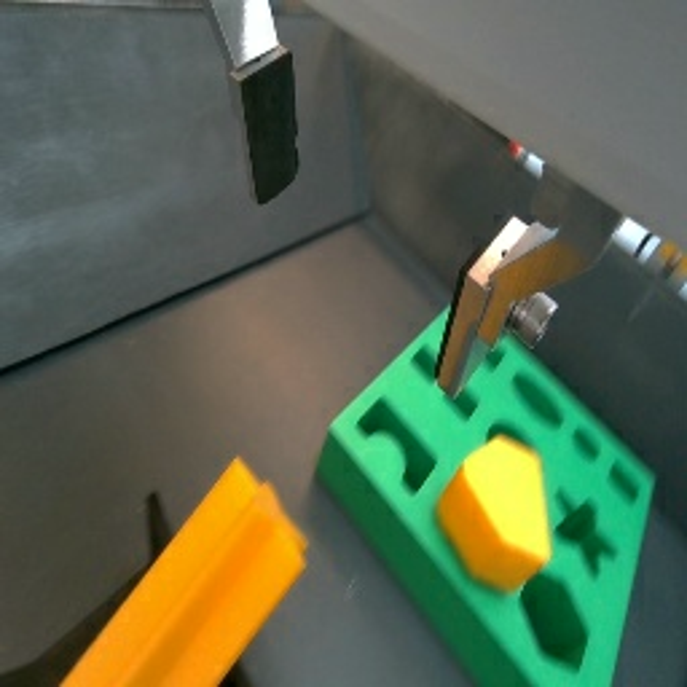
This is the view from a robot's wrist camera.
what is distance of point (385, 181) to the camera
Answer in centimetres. 58.4 centimetres
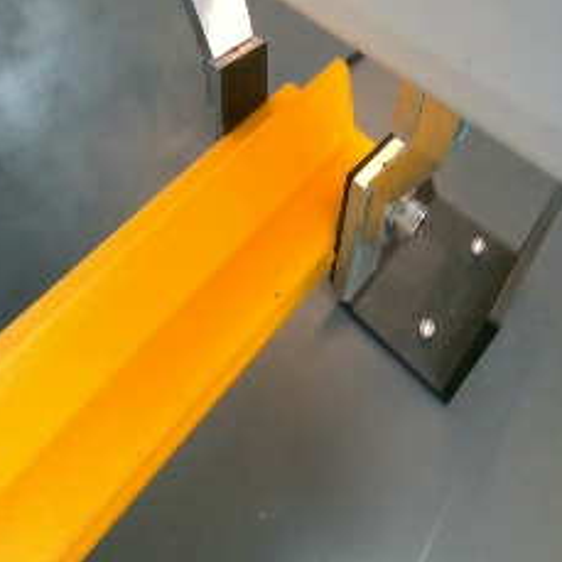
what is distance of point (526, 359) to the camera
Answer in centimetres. 26.8 centimetres
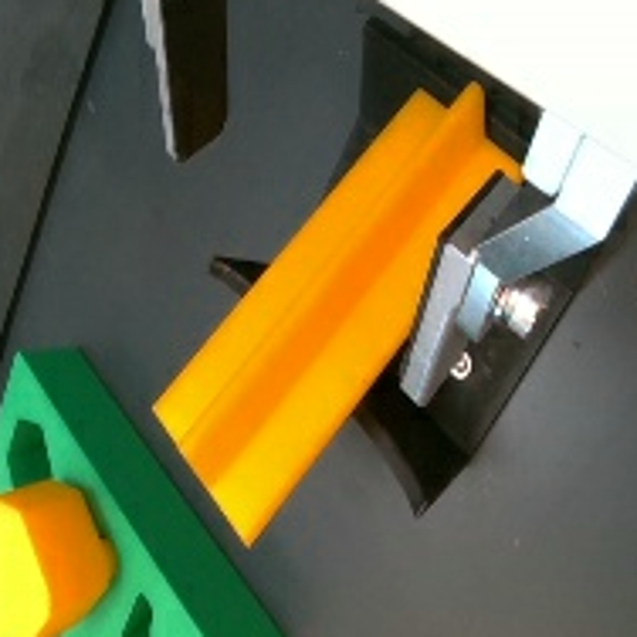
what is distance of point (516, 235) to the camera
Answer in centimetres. 10.4 centimetres
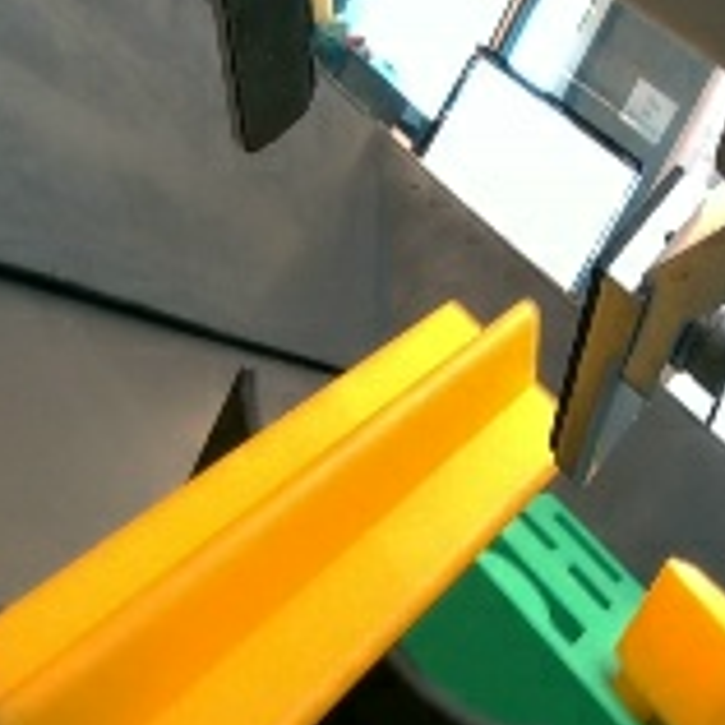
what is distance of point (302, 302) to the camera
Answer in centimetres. 56.2 centimetres
